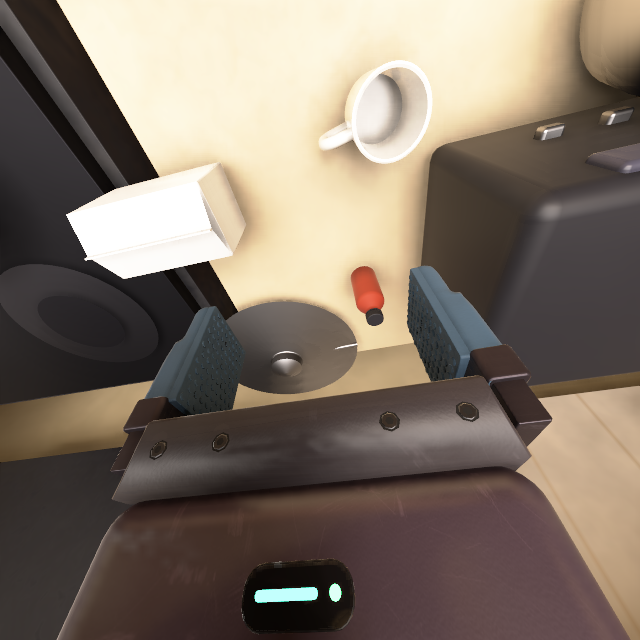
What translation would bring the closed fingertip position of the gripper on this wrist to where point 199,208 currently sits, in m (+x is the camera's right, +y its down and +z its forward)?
(-0.129, -0.119, 0.137)

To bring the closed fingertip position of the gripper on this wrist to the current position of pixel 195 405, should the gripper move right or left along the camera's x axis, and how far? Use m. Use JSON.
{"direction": "left", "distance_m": 0.046}

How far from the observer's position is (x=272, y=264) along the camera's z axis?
0.437 m

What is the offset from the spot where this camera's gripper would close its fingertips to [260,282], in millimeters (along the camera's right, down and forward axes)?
(-110, -68, 331)

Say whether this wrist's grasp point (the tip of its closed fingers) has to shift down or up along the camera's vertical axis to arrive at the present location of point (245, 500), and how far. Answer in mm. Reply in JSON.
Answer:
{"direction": "down", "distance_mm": 42}

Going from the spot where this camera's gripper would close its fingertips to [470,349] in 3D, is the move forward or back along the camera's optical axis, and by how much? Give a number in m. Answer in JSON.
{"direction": "back", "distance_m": 0.056}

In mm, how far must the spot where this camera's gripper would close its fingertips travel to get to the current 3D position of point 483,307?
213

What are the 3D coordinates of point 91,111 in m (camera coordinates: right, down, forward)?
(-0.297, -0.271, 0.321)

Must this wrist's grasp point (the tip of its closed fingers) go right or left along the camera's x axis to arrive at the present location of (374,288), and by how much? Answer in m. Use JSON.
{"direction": "right", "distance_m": 0.089}

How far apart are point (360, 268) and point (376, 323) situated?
0.380 ft

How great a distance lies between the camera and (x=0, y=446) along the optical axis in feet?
4.097

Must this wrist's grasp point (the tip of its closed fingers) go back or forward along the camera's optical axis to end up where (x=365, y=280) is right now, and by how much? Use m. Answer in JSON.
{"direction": "forward", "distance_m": 0.280}

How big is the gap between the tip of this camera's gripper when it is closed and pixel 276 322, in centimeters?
38.9

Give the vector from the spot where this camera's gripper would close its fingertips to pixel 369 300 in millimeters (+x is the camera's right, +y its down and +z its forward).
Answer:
(79, -28, 253)

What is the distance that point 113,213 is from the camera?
274mm

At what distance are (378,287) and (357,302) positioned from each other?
0.043 m

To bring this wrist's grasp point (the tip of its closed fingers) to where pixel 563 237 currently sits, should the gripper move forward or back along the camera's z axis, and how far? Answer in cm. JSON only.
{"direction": "forward", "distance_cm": 5.2}

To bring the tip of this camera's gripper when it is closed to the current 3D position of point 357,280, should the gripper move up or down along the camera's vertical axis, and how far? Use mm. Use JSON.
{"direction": "up", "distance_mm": 65}

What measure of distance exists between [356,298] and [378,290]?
37mm

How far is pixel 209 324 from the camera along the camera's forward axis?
11.5cm
